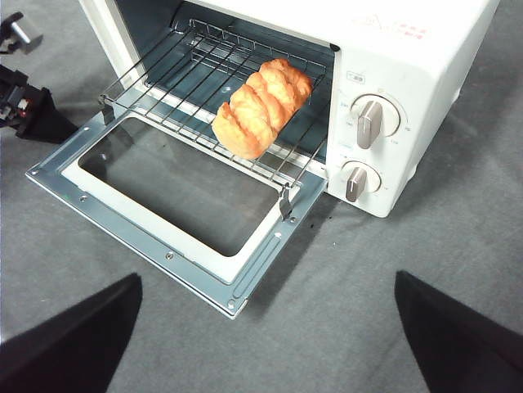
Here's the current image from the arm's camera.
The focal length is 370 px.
Operator: Which direction and how far sideways to align the fingertips with the bread at (x=248, y=124)? [meters]
Robot: 0.02 metres to the left
Operator: how far in front of the tool tip is the bread at (x=248, y=124), along the approach
[meters]
Robot: about 0.22 metres
